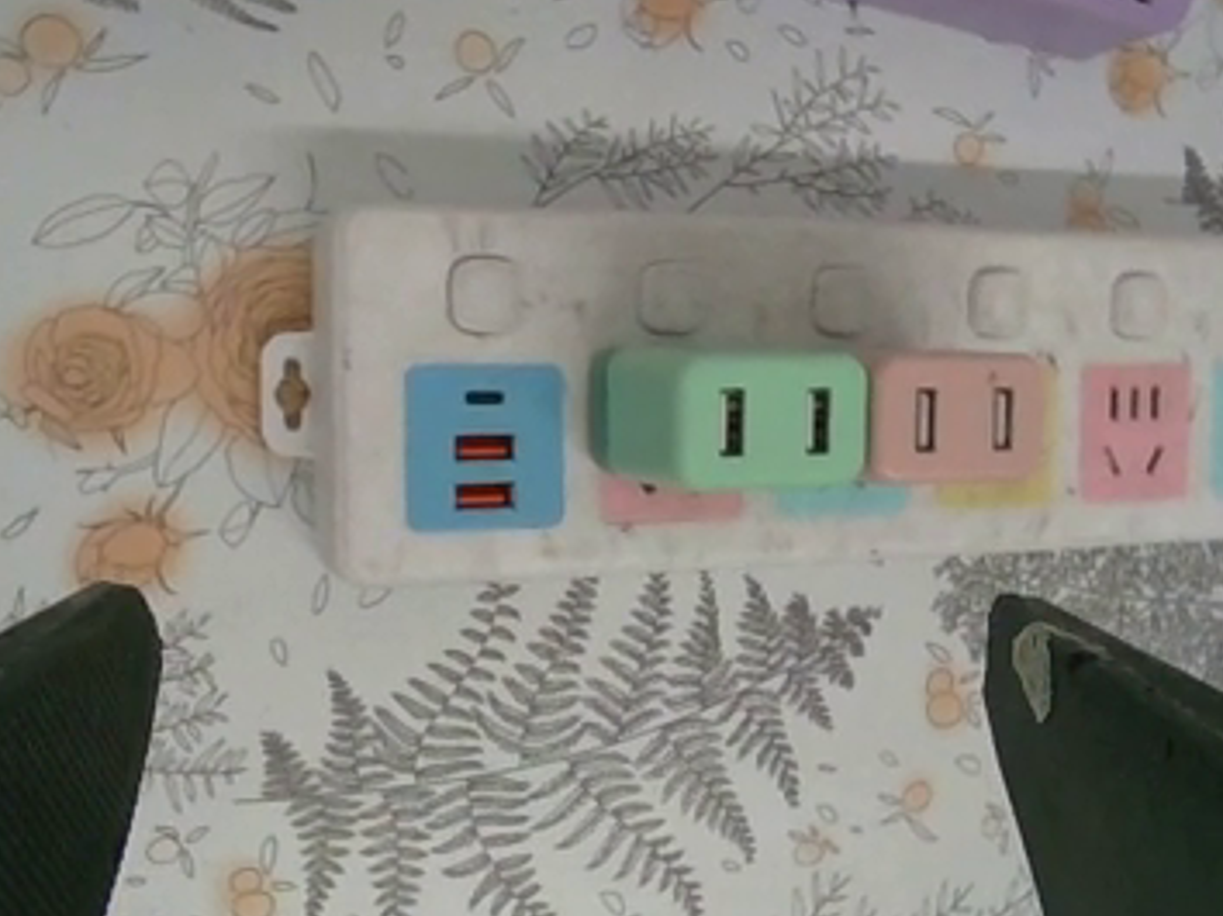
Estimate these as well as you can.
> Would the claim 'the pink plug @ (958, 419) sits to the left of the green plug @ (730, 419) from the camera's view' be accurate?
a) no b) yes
a)
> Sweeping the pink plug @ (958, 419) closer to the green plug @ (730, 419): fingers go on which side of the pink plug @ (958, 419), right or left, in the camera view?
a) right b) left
a)
